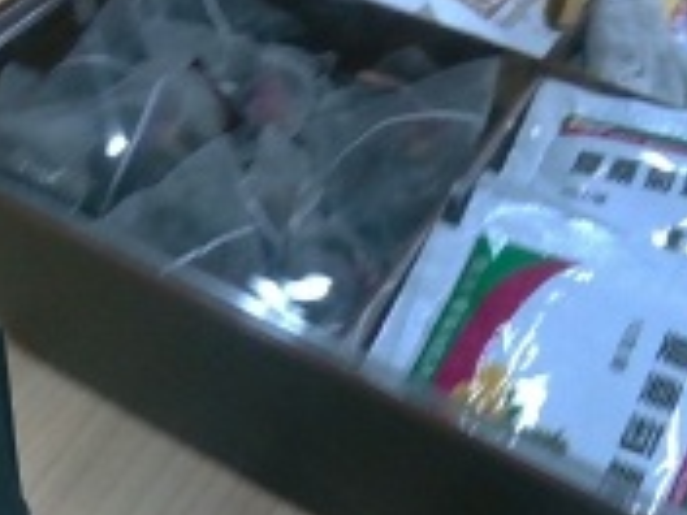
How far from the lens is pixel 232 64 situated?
22.9cm

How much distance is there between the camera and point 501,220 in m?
0.19

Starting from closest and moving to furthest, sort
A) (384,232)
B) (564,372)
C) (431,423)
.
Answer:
(431,423) < (564,372) < (384,232)

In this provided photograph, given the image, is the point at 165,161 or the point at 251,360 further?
the point at 165,161

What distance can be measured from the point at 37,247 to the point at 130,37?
0.09m

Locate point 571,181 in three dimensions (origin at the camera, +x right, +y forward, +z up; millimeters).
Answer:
(57, 217, 19)

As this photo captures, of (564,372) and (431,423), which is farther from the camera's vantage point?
(564,372)

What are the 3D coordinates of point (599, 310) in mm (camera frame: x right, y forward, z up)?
(52, 175, -11)

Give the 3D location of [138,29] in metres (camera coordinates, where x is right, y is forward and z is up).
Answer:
(-0.059, 0.246, 0.064)

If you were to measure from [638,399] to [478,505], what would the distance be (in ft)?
0.12

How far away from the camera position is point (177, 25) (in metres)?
0.25

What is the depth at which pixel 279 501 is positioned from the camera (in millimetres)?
200

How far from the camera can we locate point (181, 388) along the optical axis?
7.53 inches

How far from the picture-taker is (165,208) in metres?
0.20

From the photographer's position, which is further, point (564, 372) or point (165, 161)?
point (165, 161)

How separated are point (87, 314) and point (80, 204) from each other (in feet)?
0.09

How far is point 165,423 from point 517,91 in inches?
5.08

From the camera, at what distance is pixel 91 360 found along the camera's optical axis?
0.21 m

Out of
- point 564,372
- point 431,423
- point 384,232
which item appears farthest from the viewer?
point 384,232

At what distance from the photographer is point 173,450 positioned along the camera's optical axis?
208 mm

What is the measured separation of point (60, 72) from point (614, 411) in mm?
169

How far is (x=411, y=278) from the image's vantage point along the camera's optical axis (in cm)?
19.2

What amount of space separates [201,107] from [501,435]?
11.4 centimetres
